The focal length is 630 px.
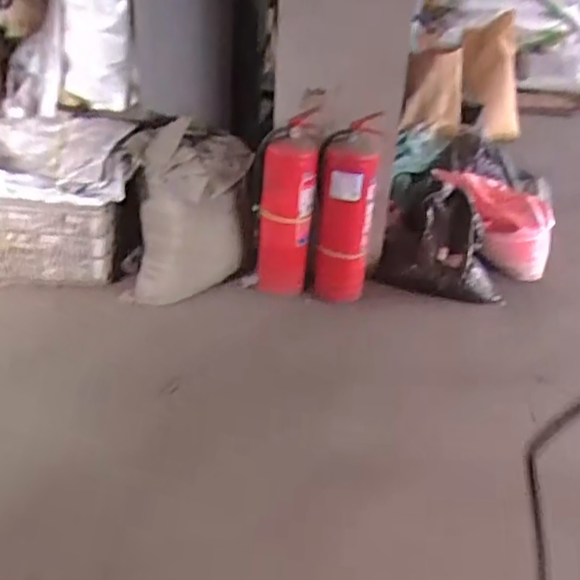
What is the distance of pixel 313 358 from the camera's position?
1709 mm

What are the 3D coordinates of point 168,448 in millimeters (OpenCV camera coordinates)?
(-290, 377, 1516)

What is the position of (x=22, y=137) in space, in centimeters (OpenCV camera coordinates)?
(-90.7, -51.6, 216.0)

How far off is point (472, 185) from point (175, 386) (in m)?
1.436

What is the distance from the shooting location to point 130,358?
6.190ft

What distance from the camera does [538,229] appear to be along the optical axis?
240.4 cm

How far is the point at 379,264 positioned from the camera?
84.99 inches

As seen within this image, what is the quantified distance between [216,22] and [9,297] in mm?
1394

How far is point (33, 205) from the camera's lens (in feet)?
6.384

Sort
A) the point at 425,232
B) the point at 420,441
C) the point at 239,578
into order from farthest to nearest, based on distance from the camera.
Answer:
the point at 425,232 → the point at 420,441 → the point at 239,578

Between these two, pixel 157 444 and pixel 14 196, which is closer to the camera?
pixel 157 444

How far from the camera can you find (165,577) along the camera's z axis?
1.071 m

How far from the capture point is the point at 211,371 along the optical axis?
163.6 centimetres

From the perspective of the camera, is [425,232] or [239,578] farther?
[425,232]

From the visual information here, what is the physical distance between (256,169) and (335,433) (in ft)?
2.535

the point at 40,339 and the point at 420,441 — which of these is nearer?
the point at 420,441

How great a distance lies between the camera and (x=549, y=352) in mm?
2059

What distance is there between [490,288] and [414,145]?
887mm

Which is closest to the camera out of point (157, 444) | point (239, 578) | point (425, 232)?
point (239, 578)

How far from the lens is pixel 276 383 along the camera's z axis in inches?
65.59

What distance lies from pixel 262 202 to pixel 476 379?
2.725ft

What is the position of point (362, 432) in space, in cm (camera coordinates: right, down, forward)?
(19.4, 38.2, 170.3)

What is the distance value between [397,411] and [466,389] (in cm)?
22.4
